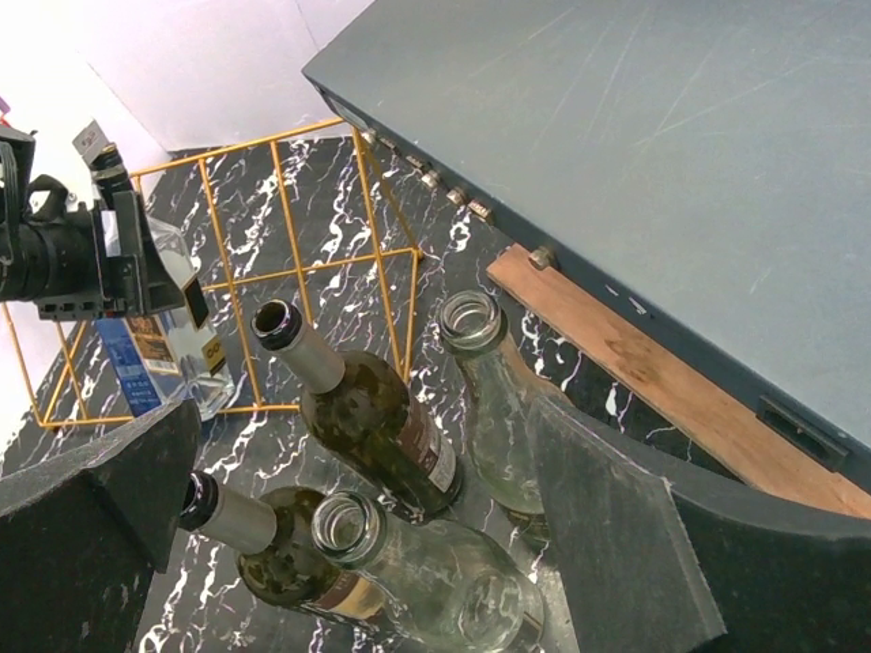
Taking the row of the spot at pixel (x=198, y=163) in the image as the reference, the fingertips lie below it.
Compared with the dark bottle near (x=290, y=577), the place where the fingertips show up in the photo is higher.
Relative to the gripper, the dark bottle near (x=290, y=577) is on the left.
